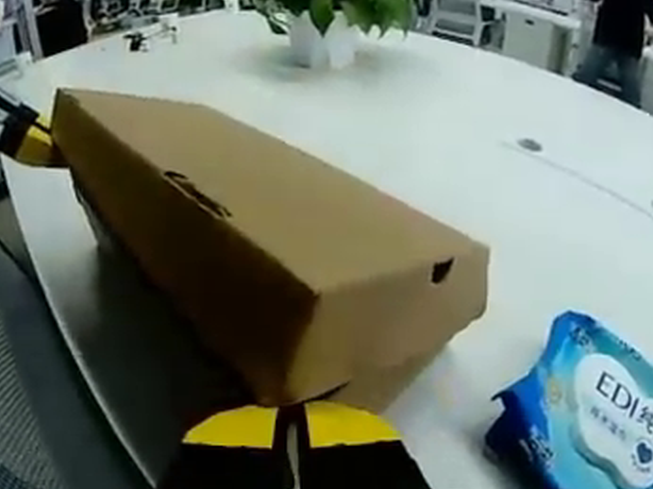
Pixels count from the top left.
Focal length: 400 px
1. Let me know the depth of point (293, 31).
Point (293, 31) sits about 0.739 metres away.
2. What is the distance between the camera and point (453, 161)?
Maybe 0.481 metres.
3. the depth at point (182, 291)?
That's 0.119 metres.
4. Measure point (293, 31) to point (246, 46), straight line.
Best guess: 0.288 metres.
5. Is point (221, 265) farther from the camera than point (246, 46), or is it the other way around?
That's point (246, 46).
